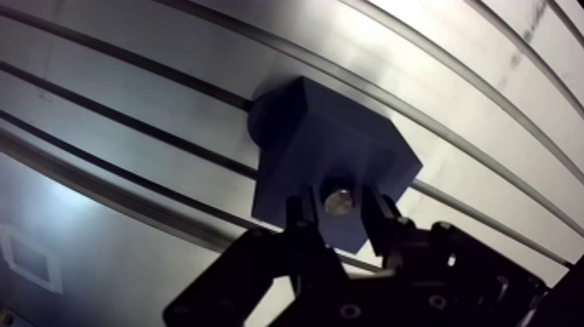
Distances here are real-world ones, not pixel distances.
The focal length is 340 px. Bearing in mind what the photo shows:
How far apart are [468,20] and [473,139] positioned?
0.321 ft

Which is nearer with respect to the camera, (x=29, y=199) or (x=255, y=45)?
(x=255, y=45)

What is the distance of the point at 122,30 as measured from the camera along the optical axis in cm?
20.6

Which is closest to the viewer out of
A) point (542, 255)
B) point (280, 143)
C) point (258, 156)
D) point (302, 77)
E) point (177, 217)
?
point (280, 143)

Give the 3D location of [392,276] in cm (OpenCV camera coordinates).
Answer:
(3.9, 3.7, 10.5)

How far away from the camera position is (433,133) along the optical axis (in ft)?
0.792

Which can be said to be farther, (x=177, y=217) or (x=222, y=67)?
(x=177, y=217)

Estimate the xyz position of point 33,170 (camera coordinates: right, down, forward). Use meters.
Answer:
(-0.231, 0.004, 0.251)

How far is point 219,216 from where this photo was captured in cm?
28.8

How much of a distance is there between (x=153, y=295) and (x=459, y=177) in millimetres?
330

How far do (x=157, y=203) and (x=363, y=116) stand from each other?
189 millimetres

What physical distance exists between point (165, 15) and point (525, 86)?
0.935 feet

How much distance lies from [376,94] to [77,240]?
0.313 meters

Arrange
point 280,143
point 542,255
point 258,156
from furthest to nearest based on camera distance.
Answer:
point 542,255 > point 258,156 > point 280,143

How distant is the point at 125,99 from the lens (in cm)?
23.3

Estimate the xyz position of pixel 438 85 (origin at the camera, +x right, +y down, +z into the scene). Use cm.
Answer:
(11.8, -6.0, 22.2)

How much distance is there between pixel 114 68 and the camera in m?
0.220

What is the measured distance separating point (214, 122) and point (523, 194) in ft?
0.984

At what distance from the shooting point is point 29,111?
0.773 ft

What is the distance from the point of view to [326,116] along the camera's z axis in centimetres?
16.6

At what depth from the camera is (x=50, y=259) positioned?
0.311 m

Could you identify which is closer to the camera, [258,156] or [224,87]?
[224,87]

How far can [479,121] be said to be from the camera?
0.766 feet
